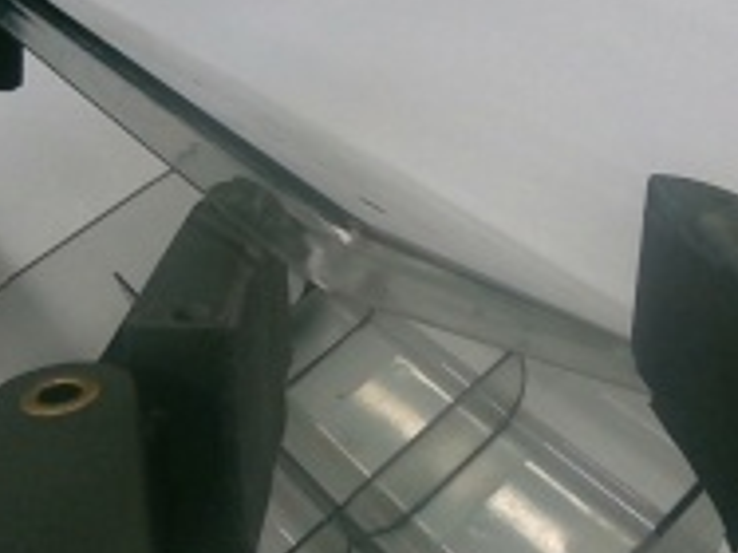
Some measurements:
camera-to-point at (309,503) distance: 225 mm
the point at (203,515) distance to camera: 79 mm
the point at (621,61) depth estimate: 318 mm
